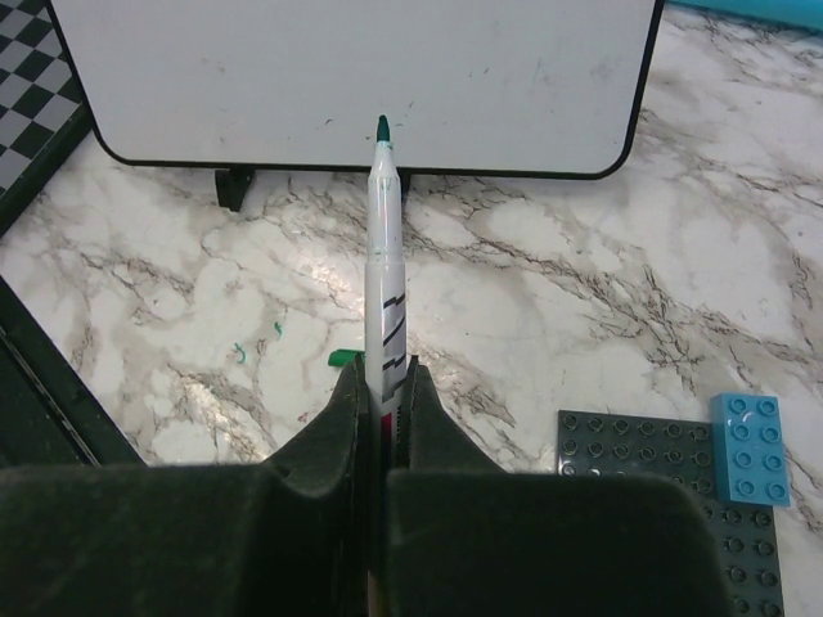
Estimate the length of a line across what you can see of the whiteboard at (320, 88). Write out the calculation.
Real size: about 39.9 cm
Edges: (82, 88), (642, 88)
Size in the image = 642 - 82 = 560 px
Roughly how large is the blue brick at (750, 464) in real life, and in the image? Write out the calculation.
Real size: about 6.2 cm
Edges: (745, 395), (754, 503)
Size in the image = sqrt((754 - 745)^2 + (503 - 395)^2) = 108 px
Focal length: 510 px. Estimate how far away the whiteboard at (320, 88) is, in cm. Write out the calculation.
Distance from the camera = focal length * real size / size in the image = 510 * 39.9 / 560 = 36.3 cm
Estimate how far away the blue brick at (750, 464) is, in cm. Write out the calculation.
Distance from the camera = focal length * real size / size in the image = 510 * 6.2 / 108 = 29.3 cm
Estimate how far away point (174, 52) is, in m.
0.349
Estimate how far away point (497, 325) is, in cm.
37.7
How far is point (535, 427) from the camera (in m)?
0.349
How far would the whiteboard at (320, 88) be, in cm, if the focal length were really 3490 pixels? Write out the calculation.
Distance from the camera = focal length * real size / size in the image = 3490 * 39.9 / 560 = 248.7 cm
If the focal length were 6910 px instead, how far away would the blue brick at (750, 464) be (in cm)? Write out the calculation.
Distance from the camera = focal length * real size / size in the image = 6910 * 6.2 / 108 = 396.7 cm
